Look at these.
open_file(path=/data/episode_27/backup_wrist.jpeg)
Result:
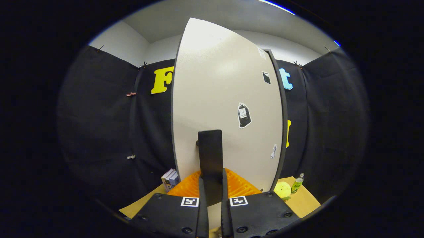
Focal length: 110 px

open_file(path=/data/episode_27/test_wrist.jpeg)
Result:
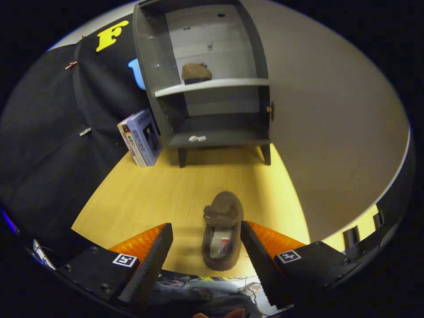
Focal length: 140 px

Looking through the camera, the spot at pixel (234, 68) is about 52.6 centimeters away.
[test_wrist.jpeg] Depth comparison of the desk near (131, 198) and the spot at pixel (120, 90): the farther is the spot at pixel (120, 90).
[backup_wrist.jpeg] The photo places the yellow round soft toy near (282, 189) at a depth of 49.3 centimeters.
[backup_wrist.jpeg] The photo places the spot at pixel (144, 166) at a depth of 78.7 centimeters.
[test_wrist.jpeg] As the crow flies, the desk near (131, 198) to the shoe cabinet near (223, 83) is 54.2 centimeters.
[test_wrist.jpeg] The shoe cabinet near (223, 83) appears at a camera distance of 35.3 centimeters.
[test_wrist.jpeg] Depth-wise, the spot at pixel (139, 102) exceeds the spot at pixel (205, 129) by 16.1 centimeters.
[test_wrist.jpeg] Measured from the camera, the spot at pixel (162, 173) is 56.7 centimeters away.
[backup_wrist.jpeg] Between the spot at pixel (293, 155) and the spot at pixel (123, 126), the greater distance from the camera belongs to the spot at pixel (293, 155).
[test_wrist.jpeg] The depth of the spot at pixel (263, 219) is 34.1 centimeters.
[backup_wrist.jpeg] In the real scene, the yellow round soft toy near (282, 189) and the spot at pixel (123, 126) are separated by 139.1 centimeters, point to point.
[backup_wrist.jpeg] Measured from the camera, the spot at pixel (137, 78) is 85.9 centimeters away.
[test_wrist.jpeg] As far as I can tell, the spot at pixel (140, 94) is 69.4 centimeters from the camera.
